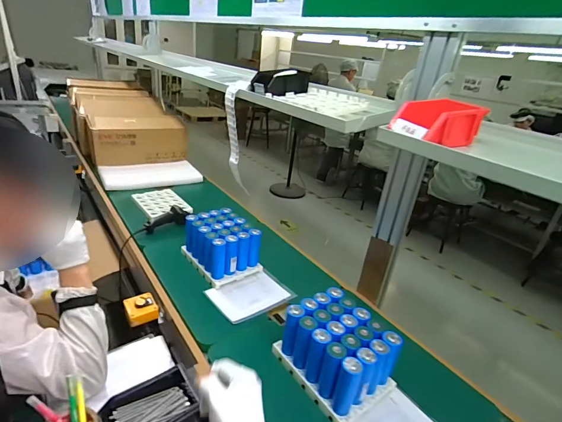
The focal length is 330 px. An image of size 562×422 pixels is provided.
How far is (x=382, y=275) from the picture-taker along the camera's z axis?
1014mm

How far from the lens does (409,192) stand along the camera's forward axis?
35.55 inches

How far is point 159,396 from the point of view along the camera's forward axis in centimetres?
69.3

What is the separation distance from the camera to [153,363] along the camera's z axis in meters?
0.83

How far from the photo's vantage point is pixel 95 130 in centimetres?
167.6

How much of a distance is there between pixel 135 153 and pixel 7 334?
4.434 ft

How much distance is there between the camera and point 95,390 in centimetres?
71.1

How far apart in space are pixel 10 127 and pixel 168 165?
1.23 m

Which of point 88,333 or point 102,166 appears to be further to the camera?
point 102,166

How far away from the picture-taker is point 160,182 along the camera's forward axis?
1.69m

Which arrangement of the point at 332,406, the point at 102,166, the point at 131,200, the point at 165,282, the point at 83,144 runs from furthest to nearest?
1. the point at 83,144
2. the point at 102,166
3. the point at 131,200
4. the point at 165,282
5. the point at 332,406

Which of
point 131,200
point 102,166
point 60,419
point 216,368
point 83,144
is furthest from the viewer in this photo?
point 83,144

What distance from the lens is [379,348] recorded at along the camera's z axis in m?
0.69

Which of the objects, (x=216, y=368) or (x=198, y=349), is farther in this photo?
(x=198, y=349)

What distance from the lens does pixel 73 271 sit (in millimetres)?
717

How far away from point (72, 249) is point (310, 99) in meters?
0.73

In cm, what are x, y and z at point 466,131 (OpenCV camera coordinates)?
(35.6, -15.3, 63.7)

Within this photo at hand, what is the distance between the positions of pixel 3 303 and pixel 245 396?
519 millimetres

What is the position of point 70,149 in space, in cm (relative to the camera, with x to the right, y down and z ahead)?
(-137.5, -40.5, 216.9)

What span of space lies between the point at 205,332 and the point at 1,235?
1.626 ft

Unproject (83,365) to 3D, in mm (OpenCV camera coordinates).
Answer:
(-397, 312, 666)

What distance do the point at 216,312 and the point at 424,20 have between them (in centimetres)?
90.5

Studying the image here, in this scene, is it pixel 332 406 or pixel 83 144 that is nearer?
pixel 332 406
